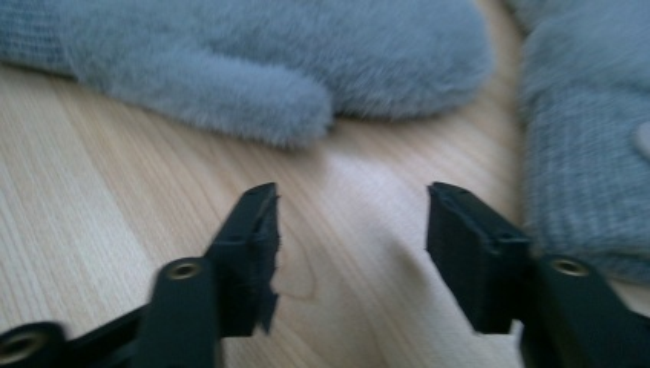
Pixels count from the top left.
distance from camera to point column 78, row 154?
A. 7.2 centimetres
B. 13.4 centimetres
B. 13.4 centimetres
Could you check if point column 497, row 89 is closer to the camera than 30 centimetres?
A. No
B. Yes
B. Yes
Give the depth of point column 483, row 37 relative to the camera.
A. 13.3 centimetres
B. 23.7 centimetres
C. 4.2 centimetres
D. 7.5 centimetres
A. 13.3 centimetres
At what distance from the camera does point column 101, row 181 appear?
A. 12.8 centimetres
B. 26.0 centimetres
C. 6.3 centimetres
A. 12.8 centimetres
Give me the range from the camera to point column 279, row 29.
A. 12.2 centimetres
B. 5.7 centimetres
A. 12.2 centimetres
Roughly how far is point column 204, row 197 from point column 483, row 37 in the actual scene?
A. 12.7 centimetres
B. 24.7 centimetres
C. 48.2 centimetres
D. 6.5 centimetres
A. 12.7 centimetres
